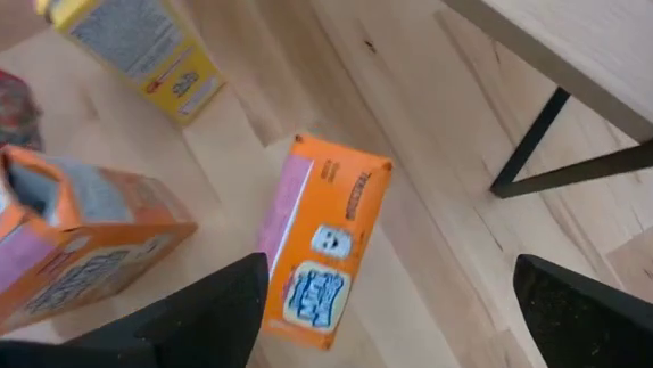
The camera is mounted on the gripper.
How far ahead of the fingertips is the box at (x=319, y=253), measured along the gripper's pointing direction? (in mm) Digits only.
34
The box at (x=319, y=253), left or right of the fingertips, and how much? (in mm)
26 left
